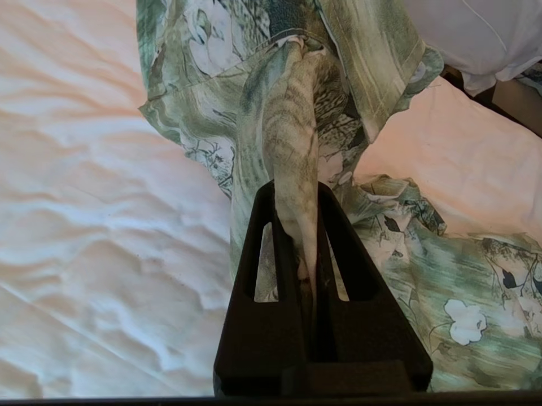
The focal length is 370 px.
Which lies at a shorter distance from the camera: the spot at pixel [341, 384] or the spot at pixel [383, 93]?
the spot at pixel [341, 384]
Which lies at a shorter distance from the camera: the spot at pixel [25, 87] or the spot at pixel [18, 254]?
the spot at pixel [18, 254]
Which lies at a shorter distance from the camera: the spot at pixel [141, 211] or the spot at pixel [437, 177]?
the spot at pixel [141, 211]
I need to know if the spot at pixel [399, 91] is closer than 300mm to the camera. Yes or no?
yes
